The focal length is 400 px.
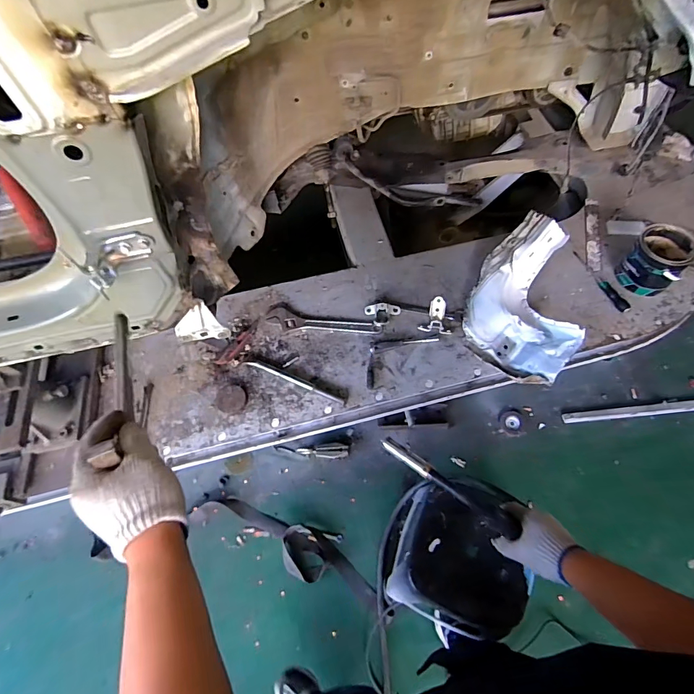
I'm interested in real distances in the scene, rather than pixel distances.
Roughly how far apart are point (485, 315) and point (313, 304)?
1.747 ft

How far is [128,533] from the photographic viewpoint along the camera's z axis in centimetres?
37.8

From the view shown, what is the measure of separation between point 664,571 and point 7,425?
1.904 metres

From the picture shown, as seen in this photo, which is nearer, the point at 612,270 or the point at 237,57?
the point at 237,57

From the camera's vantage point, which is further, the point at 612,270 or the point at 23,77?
the point at 612,270

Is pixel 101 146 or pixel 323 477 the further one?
pixel 323 477

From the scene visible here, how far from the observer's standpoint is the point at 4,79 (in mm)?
441

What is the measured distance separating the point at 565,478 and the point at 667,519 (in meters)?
0.327

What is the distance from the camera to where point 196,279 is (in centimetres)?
83.3

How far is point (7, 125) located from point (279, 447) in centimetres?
129.7

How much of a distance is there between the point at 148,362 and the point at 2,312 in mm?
470

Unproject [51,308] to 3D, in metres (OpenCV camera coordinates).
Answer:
(-0.540, -0.071, 0.773)

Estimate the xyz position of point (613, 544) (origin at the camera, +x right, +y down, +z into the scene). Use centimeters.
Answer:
(94.1, 69.5, 137.3)

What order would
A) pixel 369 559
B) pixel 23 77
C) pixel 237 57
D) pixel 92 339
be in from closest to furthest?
pixel 23 77, pixel 237 57, pixel 92 339, pixel 369 559

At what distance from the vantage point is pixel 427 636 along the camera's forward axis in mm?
1249

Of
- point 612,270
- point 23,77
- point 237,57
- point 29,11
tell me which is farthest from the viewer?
point 612,270

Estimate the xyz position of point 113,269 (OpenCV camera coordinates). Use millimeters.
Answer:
(-347, -116, 624)

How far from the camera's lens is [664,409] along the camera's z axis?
1.540 metres

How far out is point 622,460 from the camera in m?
1.446

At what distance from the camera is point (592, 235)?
1334 millimetres

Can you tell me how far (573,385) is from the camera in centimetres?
156.8

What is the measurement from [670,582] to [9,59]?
6.465 feet

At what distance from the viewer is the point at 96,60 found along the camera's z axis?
44.0 centimetres
